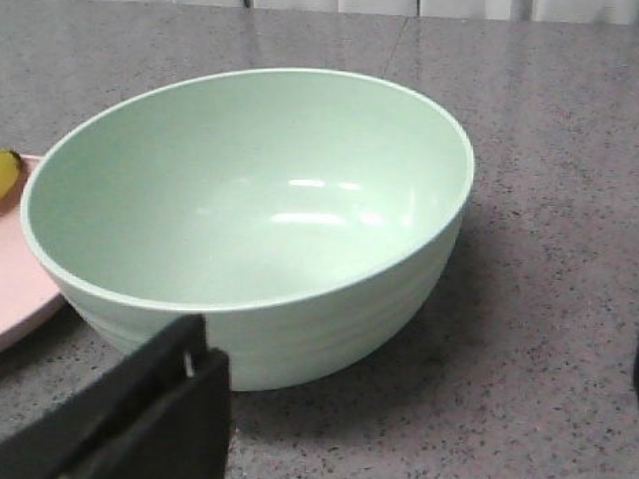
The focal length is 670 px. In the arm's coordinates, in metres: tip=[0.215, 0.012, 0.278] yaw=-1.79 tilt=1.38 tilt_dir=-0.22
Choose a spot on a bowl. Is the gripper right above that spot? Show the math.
Bowl: pixel (283, 203)
Going straight down, the gripper lands: below the picture
Offset right in the picture ≈ -0.087 m
Offset up in the picture ≈ 0.255 m
Picture right, in the arm's axes = (cos(yaw), sin(yaw)) = (cos(-1.79), sin(-1.79)) = (-0.217, -0.976)
Picture up, in the arm's axes = (-sin(yaw), cos(yaw)) = (0.976, -0.217)
Move = offset right * picture right + offset up * picture up = -0.087 * (-0.217, -0.976) + 0.255 * (0.976, -0.217) = (0.268, 0.030) m
Target = tip + move = (0.215, 0.012) + (0.268, 0.030) = (0.483, 0.042) m
Distance to move = sqrt(0.268^2 + 0.030^2) = 0.270 m
Lined up (within 0.02 m)? 0.270 >= 0.02, so no
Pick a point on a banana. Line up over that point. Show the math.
Banana: pixel (8, 161)
Going straight down, the gripper lands: below the picture
Offset right in the picture ≈ -0.268 m
Offset up in the picture ≈ 0.296 m
Picture right, in the arm's axes = (cos(yaw), sin(yaw)) = (cos(-1.79), sin(-1.79)) = (-0.217, -0.976)
Picture up, in the arm's axes = (-sin(yaw), cos(yaw)) = (0.976, -0.217)
Move = offset right * picture right + offset up * picture up = -0.268 * (-0.217, -0.976) + 0.296 * (0.976, -0.217) = (0.347, 0.197) m
Target = tip + move = (0.215, 0.012) + (0.347, 0.197) = (0.562, 0.209) m
Distance to move = sqrt(0.347^2 + 0.197^2) = 0.399 m
Lined up before moving (within 0.02 m)? 0.399 >= 0.02, so no
